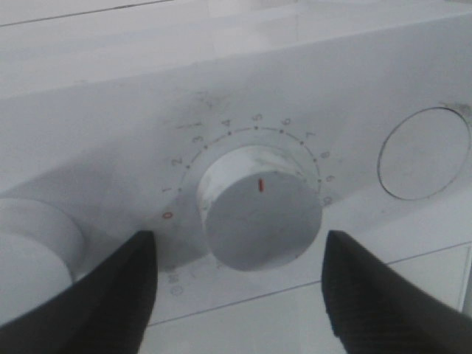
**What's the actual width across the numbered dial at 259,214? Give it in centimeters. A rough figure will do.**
4 centimeters

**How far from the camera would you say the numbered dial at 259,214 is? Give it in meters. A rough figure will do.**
0.11 meters

